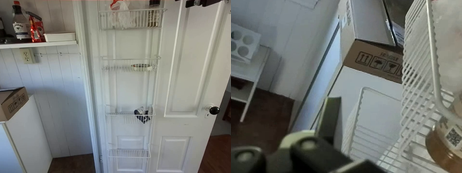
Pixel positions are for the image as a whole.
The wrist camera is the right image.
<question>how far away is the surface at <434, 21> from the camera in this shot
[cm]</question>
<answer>33.8cm.</answer>
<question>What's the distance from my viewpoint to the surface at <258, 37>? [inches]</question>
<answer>66.4in.</answer>
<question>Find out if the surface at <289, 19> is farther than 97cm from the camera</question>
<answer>Yes.</answer>
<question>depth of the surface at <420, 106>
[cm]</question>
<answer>26.6cm.</answer>
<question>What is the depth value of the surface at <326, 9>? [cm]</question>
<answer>169.0cm.</answer>
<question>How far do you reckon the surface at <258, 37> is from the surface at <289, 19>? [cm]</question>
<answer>17.4cm.</answer>
